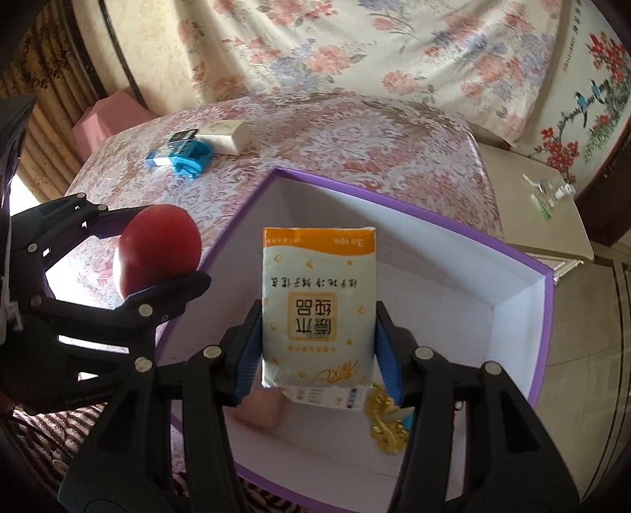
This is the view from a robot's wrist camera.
Query: Quick one: depth of the gold trinket at x=384, y=422?
A: 0.189 metres B: 0.108 metres
Result: A
Query: What is the distance between the camera and the white label at x=327, y=397?
A: 0.040 metres B: 0.085 metres C: 0.181 metres
Result: C
Query: Where along the depth axis is the spot at x=380, y=429, counting from the camera?
A: 0.828 metres B: 1.745 metres C: 0.186 metres D: 0.392 metres
Result: C
Query: does the spot at x=288, y=315 exceed 0.15 metres in distance from the camera
A: Yes B: No
Result: B
Query: Which of these two is further from the camera: the spot at x=381, y=68, the spot at x=348, y=253?
A: the spot at x=348, y=253 B: the spot at x=381, y=68
Result: B
Query: How long would a straight line from the gold trinket at x=384, y=422 to the white label at x=327, y=397 be?
A: 0.162 metres B: 0.074 metres
Result: B
